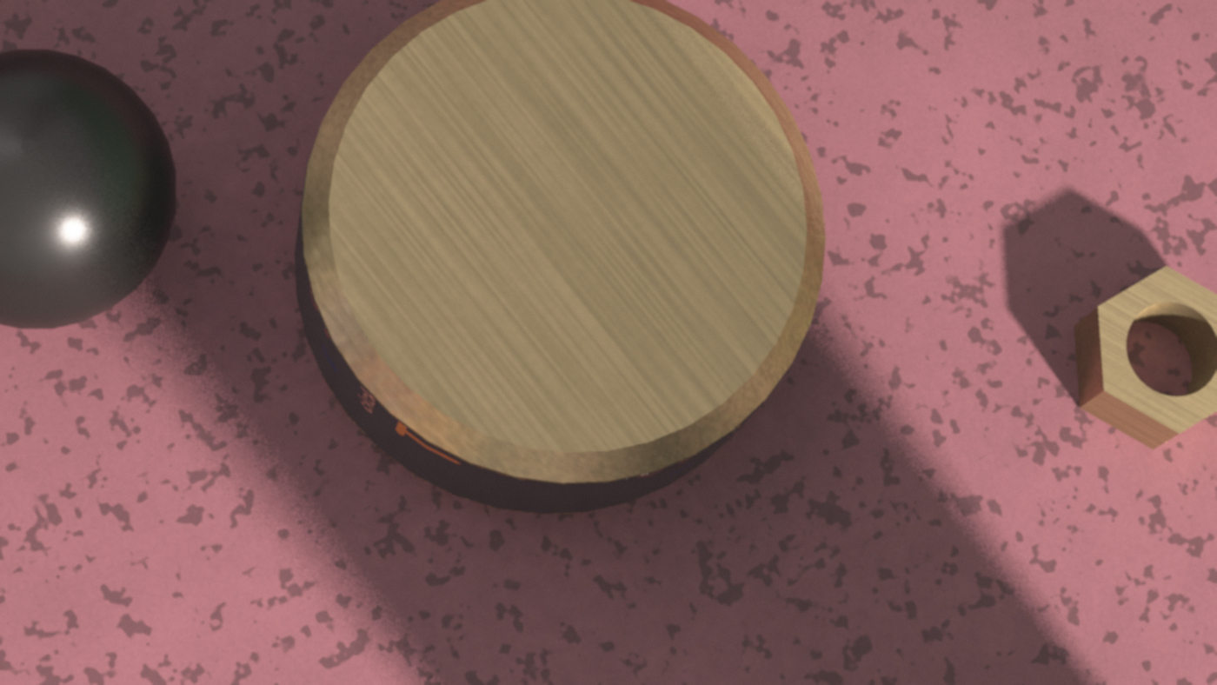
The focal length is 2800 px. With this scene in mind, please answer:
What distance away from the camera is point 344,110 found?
446 millimetres

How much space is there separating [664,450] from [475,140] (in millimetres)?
58

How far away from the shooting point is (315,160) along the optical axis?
1.461ft

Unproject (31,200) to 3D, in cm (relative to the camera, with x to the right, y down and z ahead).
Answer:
(-8.8, -2.2, 42.5)

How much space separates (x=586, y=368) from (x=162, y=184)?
0.07 m

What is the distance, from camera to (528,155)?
1.469ft

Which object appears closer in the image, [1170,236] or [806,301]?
[806,301]

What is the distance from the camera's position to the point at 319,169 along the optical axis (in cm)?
44.4

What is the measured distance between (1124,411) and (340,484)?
13.4cm

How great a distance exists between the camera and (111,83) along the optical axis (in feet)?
1.44

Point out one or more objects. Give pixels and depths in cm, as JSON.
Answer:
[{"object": "nut", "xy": [1114, 373], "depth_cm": 47.7}]

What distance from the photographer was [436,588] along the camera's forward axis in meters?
0.46

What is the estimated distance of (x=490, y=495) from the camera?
1.495ft

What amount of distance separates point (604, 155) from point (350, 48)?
2.36 inches

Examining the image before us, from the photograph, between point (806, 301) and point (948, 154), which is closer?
point (806, 301)

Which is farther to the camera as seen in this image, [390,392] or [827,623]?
[827,623]

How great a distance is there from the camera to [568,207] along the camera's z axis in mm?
447

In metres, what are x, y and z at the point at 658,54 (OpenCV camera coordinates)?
(0.008, -0.047, 0.455)
